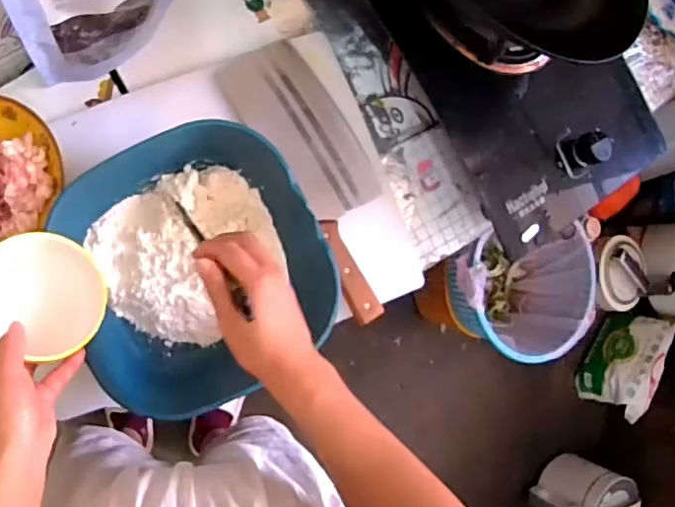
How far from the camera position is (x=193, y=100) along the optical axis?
0.65 m

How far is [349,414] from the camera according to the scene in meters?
0.44

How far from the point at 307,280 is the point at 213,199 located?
130 mm

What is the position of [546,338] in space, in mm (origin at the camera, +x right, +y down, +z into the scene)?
(406, 150, 1095)

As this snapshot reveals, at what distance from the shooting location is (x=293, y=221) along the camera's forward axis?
602 millimetres

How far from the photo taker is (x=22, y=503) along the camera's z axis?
36.5 cm

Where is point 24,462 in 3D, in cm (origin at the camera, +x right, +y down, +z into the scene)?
(-21.5, 15.3, 37.5)

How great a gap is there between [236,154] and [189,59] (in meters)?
0.15

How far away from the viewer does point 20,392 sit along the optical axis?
388mm

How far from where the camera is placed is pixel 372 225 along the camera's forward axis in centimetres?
68.9

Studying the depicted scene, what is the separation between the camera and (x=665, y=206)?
4.696 feet

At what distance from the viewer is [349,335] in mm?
1437

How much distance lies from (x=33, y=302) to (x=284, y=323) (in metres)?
0.20

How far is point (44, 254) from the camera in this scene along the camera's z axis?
454mm

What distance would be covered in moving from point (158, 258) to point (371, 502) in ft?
1.10

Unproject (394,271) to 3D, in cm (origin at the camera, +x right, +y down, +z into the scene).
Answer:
(6.6, 2.0, 69.6)
